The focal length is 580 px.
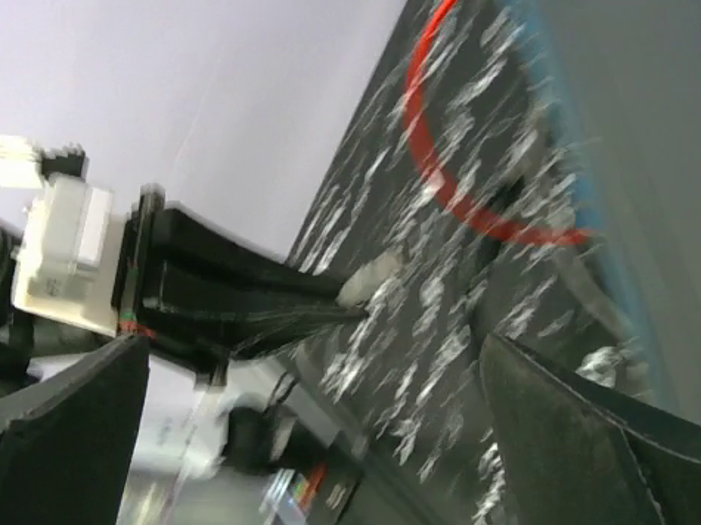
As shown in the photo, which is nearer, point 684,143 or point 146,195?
point 684,143

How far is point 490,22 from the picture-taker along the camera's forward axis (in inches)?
29.75

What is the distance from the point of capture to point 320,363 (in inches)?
31.36

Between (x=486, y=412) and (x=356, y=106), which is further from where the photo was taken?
(x=356, y=106)

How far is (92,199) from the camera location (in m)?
0.230

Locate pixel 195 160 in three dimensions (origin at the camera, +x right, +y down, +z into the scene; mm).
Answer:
(-233, -154, 860)

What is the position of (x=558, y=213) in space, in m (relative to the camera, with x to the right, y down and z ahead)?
(0.209, -0.050, 0.594)

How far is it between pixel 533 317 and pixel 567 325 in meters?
0.036

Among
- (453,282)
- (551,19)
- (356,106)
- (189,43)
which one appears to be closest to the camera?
(551,19)

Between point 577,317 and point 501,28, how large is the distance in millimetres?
397

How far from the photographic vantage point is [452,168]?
0.725 meters

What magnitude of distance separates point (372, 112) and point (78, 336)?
0.666 m

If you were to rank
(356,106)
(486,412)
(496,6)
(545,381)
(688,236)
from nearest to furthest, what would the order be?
(545,381) < (688,236) < (486,412) < (496,6) < (356,106)

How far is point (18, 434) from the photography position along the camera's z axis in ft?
0.270

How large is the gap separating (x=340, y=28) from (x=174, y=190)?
36.5 centimetres

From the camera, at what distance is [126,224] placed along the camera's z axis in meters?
0.277

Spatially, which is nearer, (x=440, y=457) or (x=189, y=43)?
(x=440, y=457)

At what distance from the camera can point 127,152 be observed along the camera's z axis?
2.641ft

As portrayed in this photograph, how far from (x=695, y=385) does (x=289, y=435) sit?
59.2cm

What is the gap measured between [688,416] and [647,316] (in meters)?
0.035

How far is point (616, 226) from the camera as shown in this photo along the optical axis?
8.59 inches

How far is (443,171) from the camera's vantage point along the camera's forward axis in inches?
28.92

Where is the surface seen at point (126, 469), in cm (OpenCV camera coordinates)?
(-5.1, 4.7, 12.9)
